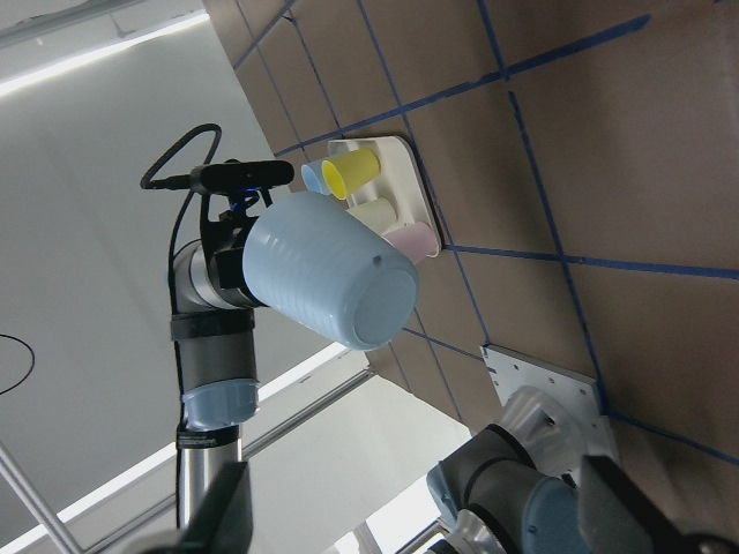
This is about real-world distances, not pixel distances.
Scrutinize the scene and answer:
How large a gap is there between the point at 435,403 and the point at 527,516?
2.336 feet

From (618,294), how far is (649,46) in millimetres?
284

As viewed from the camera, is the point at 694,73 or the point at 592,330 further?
the point at 592,330

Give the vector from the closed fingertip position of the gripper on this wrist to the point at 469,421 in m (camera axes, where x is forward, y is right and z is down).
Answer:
(1.051, 0.208, 0.269)

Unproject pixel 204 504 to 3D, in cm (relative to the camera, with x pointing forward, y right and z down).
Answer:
(12.2, -3.8, 5.2)

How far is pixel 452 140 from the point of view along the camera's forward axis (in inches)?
29.51

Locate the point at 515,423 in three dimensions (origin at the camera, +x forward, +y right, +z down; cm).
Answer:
(82.7, 22.1, 22.5)

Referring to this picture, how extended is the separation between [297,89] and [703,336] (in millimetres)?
870

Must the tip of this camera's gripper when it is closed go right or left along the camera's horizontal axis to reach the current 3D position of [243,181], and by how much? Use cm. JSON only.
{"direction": "left", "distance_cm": 11.5}

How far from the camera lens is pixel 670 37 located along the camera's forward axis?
0.433 meters

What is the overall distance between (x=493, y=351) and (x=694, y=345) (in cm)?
39.0

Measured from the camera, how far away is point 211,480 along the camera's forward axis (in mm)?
541

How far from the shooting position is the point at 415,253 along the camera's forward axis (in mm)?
902

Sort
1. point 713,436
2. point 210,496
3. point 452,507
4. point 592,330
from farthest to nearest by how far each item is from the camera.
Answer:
point 452,507 → point 592,330 → point 713,436 → point 210,496

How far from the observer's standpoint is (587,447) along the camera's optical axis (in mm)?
820

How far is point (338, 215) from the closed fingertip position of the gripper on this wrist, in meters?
0.232

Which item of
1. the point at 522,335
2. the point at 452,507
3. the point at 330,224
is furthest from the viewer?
the point at 522,335

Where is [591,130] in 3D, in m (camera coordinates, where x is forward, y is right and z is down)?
(0.545, 0.223, -0.148)

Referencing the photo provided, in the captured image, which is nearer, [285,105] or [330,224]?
[330,224]

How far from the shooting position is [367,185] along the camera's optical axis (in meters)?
1.048

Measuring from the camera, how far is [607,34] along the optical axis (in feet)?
1.568

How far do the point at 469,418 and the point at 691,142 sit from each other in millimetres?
859

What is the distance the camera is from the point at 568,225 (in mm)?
641

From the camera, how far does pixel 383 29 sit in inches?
29.67

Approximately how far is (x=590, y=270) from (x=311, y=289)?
0.432m

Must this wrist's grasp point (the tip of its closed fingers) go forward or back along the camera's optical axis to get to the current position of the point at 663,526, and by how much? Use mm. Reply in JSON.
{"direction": "back", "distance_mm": 50}

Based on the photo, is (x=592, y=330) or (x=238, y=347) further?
(x=592, y=330)
